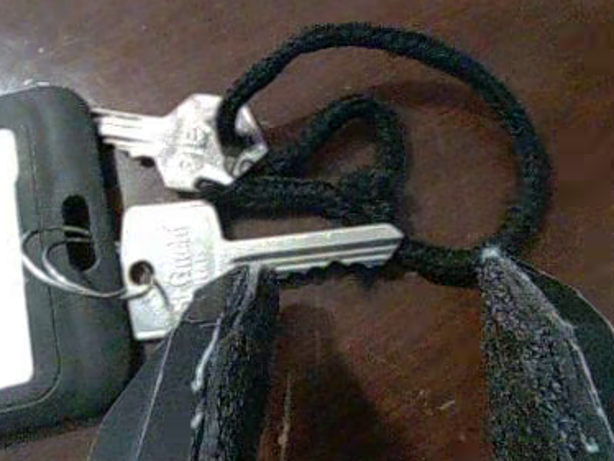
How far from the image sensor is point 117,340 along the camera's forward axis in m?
0.119

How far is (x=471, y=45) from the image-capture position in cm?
13.4

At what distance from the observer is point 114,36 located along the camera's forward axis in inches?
5.51

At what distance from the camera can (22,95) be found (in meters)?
0.132

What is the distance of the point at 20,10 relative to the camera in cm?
14.2

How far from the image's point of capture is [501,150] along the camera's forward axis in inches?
5.19

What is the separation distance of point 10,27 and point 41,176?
0.129ft

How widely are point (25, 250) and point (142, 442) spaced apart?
6.2cm

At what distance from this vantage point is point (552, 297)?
0.295 ft

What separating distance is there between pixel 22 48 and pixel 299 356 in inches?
3.49

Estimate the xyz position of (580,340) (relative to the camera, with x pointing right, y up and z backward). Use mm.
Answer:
(33, -13, -81)

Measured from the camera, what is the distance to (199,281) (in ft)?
0.398

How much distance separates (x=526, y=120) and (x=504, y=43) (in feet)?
0.060

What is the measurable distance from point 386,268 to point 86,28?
8.3 centimetres

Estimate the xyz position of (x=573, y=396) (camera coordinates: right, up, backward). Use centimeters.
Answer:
(3.0, -1.9, -7.6)

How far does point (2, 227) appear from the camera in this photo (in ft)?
0.401

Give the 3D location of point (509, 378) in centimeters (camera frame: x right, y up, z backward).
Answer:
(2.9, -2.1, -9.7)

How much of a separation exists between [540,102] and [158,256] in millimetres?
81
